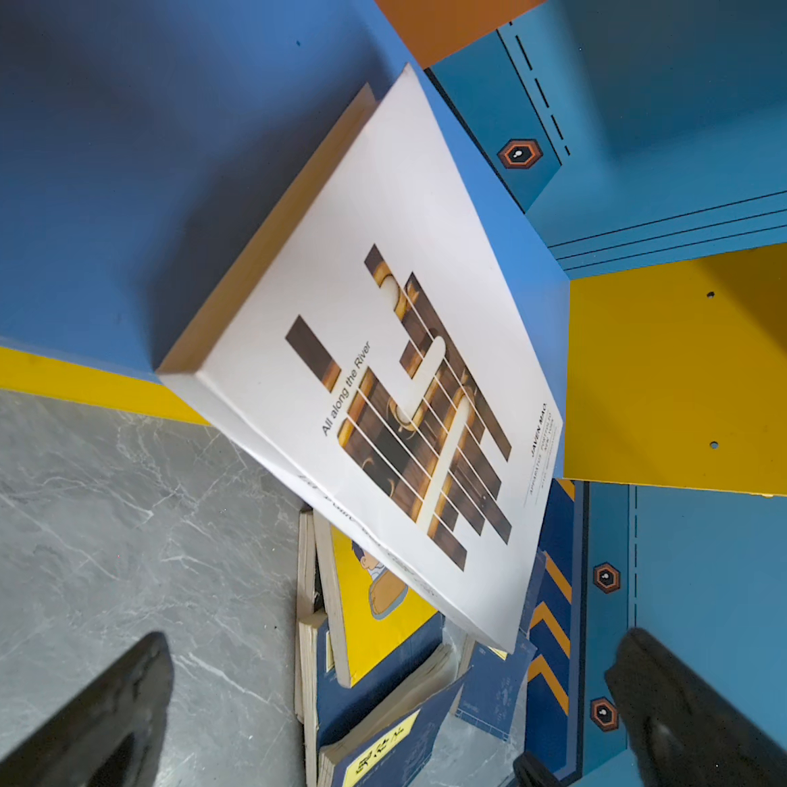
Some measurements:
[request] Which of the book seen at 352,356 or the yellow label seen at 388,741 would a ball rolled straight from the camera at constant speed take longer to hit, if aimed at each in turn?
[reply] the yellow label
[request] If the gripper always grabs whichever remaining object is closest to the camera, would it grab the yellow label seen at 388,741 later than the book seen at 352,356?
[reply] yes
